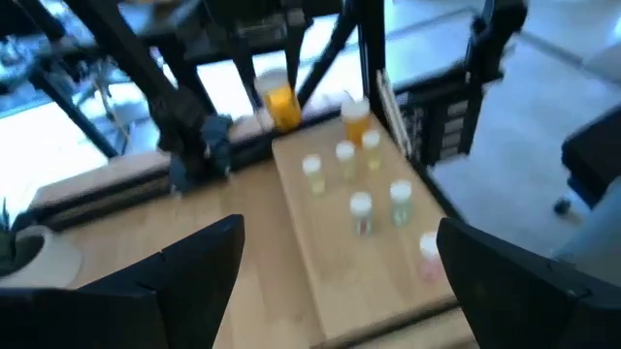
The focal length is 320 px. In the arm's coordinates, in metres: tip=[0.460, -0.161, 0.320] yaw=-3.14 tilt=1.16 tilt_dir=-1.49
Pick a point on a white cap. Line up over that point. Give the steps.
White cap: at (361, 203)
Spot straight below the gripper: below the picture
Offset right in the picture ~ 0.010 m
Offset up in the picture ~ 0.187 m
Picture right, in the arm's axes = (cos(yaw), sin(yaw)) = (cos(-3.14), sin(-3.14)) = (-1.000, -0.002)
Picture up, in the arm's axes = (-sin(yaw), cos(yaw)) = (0.002, -1.000)
Move = offset right * picture right + offset up * picture up = 0.010 * (-1.000, -0.002) + 0.187 * (0.002, -1.000) = (-0.010, -0.187) m
Goal = tip + move = (0.460, -0.161) + (-0.010, -0.187) = (0.450, -0.348) m
Distance to move = sqrt((-0.010)**2 + (-0.187)**2) = 0.187 m
Lined up to begin with (within 0.02 m)? 0.187 >= 0.02, so no
